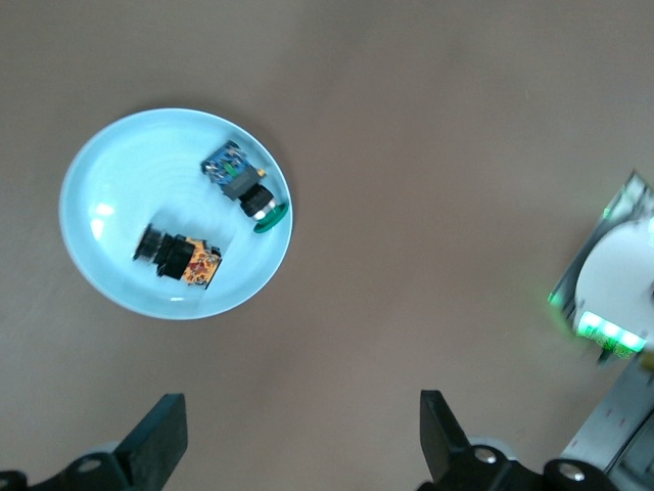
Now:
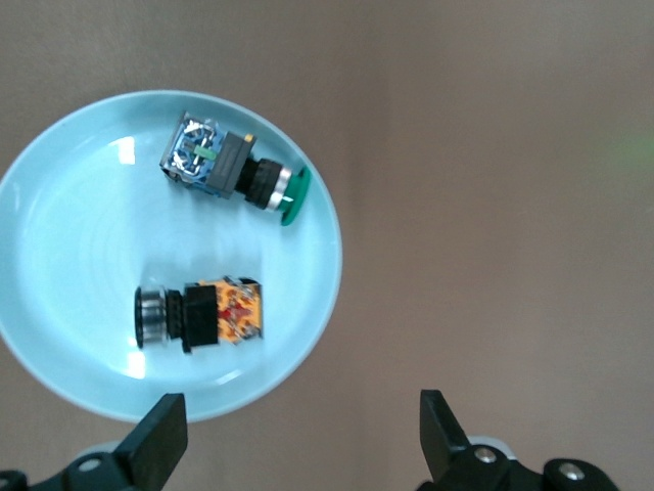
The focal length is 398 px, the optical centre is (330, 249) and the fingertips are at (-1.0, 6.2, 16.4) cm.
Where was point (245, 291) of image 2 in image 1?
[211, 258]
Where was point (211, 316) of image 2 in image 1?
[183, 263]
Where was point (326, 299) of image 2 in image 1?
[256, 284]
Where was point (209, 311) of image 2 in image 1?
[184, 259]
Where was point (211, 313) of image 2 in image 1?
[184, 261]
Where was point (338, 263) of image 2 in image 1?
[275, 269]
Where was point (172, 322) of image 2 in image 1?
[159, 255]
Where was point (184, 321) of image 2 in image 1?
[167, 257]
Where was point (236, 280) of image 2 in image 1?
[209, 249]
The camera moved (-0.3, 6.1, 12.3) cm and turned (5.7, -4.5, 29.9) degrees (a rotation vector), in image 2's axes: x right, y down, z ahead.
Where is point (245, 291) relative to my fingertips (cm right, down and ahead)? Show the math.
In image 1: (211, 258)
Lens distortion: small
Corrected for the turn = (211, 258) rotated by (-5.7, 4.5, -29.9) degrees = (272, 346)
Disparity in y = 346 - 291 = 55 px
Pixels from centre = 346 - 249 = 97 px
Depth = (focal length × move down - pixels from centre × move ahead) / disparity = (398 × 6.1 - 97 × 12.3) / 55 = (2427.8 - 1193.1) / 55 = 1234.7 / 55 = 22.4 cm
Right of the camera = (x - centre x) × depth / focal length = (245 - 330) × 22.4 / 398 = -4.8 cm
Down from the camera = (y - centre y) × depth / focal length = (291 - 249) × 22.4 / 398 = 2.4 cm
Offset = (right, down, depth) - fingertips = (-4.8, 2.4, 22.4) - (-1.0, 6.2, 16.4) = (-3.8, -3.8, 6.0) cm
Between the fingers? no
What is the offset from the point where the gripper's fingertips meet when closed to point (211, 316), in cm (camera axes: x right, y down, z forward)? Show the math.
In image 1: (183, 263)
Lens distortion: small
Corrected for the turn = (183, 263) rotated by (-5.7, 4.5, -29.9) degrees = (250, 364)
Disparity in y = 364 - 316 = 48 px
Pixels from centre = 364 - 249 = 115 px
Depth = (focal length × move down - pixels from centre × move ahead) / disparity = (398 × 6.1 - 115 × 12.3) / 48 = (2427.8 - 1414.5) / 48 = 1013.3 / 48 = 21.1 cm
Right of the camera = (x - centre x) × depth / focal length = (211 - 330) × 21.1 / 398 = -6.3 cm
Down from the camera = (y - centre y) × depth / focal length = (316 - 249) × 21.1 / 398 = 3.6 cm
Offset = (right, down, depth) - fingertips = (-6.3, 3.6, 21.1) - (-1.0, 6.2, 16.4) = (-5.3, -2.6, 4.7) cm
Between the fingers? no
